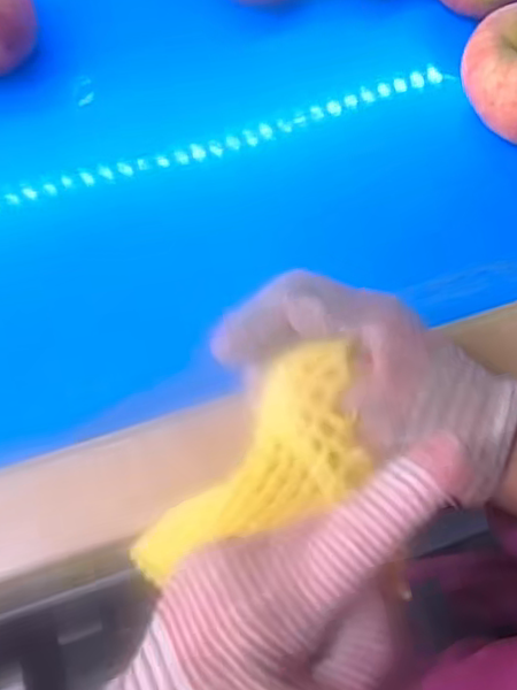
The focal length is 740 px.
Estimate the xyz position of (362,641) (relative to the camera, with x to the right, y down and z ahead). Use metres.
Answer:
(0.035, 0.097, 0.241)

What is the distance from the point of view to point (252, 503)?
29.5 cm

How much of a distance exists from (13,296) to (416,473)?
659mm

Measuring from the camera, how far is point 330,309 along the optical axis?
0.297m

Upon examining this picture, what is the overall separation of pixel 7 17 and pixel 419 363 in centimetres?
32.4

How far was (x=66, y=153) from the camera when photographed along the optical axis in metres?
0.795

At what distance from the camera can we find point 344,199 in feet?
2.628

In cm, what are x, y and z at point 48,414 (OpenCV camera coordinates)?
(-20.6, 7.1, 81.4)

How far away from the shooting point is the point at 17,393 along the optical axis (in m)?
0.802

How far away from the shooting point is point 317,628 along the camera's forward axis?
0.227 meters

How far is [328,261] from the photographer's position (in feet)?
2.912

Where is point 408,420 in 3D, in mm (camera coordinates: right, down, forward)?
(56, 28, 266)

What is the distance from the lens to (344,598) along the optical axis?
8.99 inches

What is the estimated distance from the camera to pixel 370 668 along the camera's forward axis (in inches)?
9.44
